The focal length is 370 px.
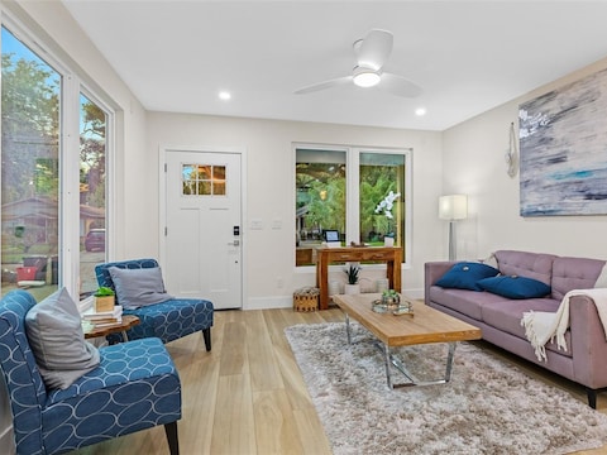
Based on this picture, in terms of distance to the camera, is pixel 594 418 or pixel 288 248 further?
pixel 288 248

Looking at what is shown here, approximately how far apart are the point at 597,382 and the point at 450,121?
363 cm

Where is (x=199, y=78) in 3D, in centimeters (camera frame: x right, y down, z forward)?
(-96, -139, 359)

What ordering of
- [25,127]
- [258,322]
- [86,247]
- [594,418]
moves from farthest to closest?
[258,322] > [86,247] > [25,127] > [594,418]

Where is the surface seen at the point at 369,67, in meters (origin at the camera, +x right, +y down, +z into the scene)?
(0.47, -1.12, 2.58)

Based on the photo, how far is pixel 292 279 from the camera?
5.00m

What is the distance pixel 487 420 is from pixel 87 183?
3.36m

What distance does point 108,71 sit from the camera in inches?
130

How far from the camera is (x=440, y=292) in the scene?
3.71 metres

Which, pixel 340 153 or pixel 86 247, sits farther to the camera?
pixel 340 153

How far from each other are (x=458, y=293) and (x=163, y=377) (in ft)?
8.87

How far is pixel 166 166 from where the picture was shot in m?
4.74

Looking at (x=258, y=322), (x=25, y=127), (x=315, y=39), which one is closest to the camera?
(x=25, y=127)

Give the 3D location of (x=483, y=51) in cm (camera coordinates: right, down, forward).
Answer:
(142, -138, 283)

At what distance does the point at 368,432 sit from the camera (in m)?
1.94

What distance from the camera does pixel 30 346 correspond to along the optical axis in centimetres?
166

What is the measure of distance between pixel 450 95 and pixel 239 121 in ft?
8.44

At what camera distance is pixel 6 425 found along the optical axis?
1.93m

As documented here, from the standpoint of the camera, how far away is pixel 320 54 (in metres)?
2.98

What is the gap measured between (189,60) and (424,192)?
3563 mm

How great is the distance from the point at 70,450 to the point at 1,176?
1.40 m

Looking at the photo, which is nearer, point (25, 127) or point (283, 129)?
point (25, 127)

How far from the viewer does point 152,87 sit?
3860 millimetres
